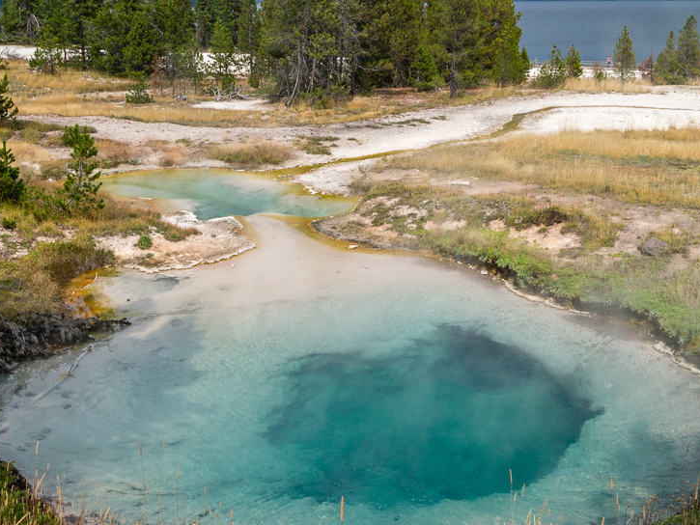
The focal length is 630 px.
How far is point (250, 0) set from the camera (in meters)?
56.3

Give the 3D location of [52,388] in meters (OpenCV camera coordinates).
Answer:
(-4.31, 1.82, 9.28)

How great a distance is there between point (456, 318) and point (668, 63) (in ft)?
169

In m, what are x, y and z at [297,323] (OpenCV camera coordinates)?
(-0.92, 1.08, 11.25)

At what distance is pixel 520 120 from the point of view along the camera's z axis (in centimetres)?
2946

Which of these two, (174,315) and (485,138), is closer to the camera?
(174,315)

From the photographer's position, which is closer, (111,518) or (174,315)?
(111,518)

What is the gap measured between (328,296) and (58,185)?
10426mm

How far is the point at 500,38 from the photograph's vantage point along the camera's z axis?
40.3 metres

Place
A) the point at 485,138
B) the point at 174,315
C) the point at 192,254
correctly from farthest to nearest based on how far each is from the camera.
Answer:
the point at 485,138 → the point at 192,254 → the point at 174,315

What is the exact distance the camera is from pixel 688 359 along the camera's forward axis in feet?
31.8

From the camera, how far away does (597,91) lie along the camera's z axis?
3871 centimetres

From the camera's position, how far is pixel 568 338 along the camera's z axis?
34.7 ft

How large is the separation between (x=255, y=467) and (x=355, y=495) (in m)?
1.31

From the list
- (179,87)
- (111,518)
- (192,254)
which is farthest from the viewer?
(179,87)

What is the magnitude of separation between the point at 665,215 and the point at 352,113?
66.0ft

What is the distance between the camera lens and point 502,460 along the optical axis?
7.77 m

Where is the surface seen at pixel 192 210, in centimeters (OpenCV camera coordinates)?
(-435, -144, 1753)

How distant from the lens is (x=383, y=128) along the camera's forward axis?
27.9 m

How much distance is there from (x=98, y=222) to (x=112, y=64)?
115ft

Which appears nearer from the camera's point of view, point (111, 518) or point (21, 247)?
point (111, 518)

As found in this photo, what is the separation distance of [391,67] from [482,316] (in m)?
29.6

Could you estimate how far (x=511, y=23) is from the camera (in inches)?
1616
